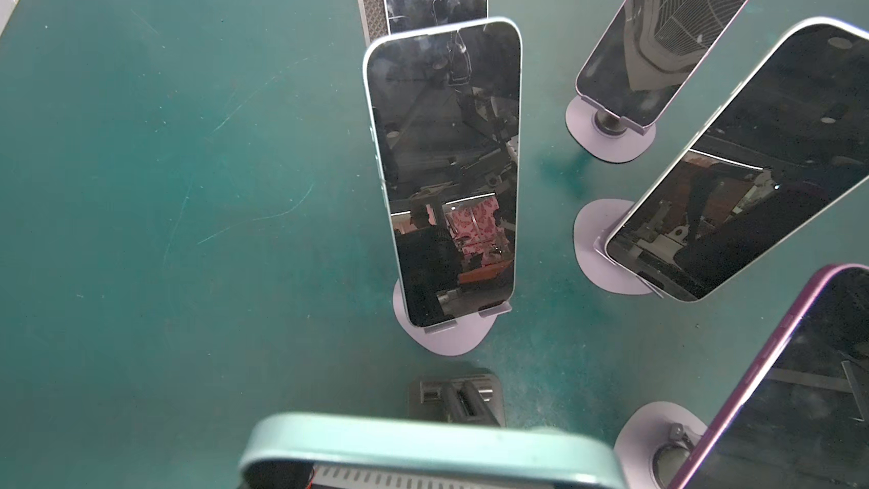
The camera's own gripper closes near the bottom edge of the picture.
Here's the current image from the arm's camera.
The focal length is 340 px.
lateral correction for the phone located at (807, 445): right
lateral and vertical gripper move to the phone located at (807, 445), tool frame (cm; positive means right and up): [18.5, -5.5]
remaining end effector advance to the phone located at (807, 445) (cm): 4.6
